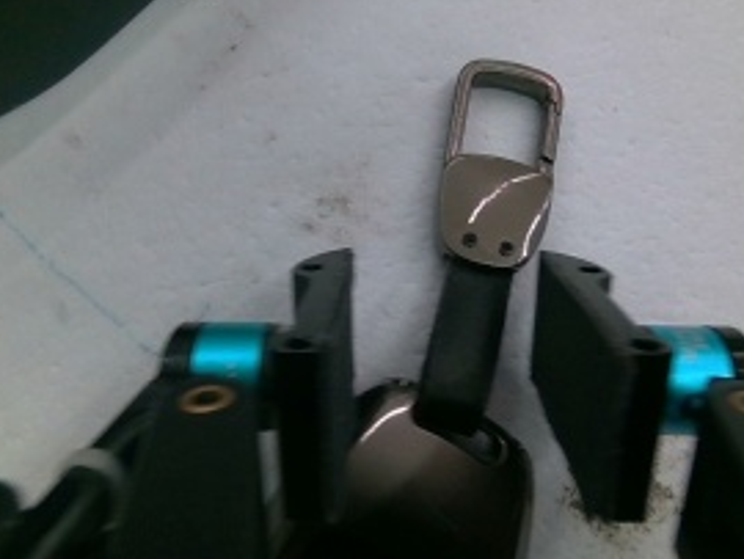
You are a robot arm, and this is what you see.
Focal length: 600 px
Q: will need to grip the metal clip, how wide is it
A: ~2.0 cm
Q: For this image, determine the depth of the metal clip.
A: ~11.0 cm
